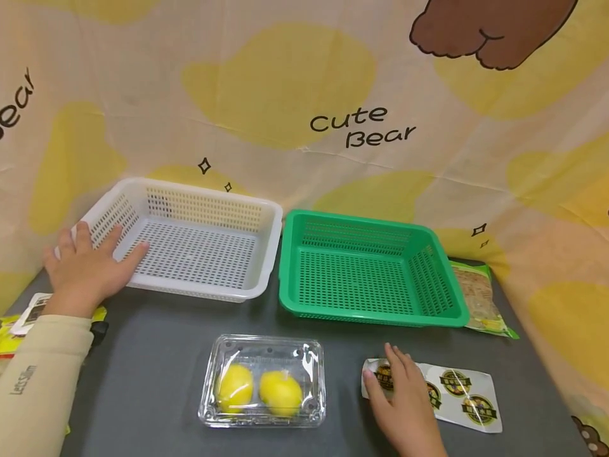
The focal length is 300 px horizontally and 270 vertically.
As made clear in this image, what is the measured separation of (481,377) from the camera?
546 millimetres

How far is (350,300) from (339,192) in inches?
10.17

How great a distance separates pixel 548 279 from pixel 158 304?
850 mm

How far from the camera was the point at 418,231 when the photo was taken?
0.70 meters

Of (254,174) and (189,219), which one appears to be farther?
(189,219)

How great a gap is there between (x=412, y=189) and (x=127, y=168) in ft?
1.98

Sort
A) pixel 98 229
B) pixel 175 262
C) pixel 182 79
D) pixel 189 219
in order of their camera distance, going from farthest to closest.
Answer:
pixel 189 219
pixel 175 262
pixel 98 229
pixel 182 79

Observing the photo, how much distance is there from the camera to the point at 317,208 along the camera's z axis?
2.198 ft

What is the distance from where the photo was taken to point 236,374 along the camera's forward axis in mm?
452

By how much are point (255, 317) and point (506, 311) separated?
0.59 m

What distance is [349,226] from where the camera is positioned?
69.8 centimetres

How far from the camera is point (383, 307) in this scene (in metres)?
0.65

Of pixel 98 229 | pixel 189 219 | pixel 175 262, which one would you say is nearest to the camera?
pixel 98 229

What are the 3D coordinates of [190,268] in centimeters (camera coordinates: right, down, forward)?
(-23.8, 9.3, 62.8)

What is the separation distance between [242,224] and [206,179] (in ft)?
0.46

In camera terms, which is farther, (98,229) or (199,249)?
(199,249)

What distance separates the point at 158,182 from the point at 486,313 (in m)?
0.78

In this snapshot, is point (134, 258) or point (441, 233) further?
point (441, 233)

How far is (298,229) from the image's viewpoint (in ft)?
2.27

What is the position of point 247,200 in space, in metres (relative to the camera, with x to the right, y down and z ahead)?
(-0.130, -0.070, 0.678)

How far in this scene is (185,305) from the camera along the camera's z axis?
577 millimetres

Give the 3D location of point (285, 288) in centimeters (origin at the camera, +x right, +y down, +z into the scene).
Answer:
(-3.3, 11.5, 51.3)

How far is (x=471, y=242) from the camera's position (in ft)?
2.44
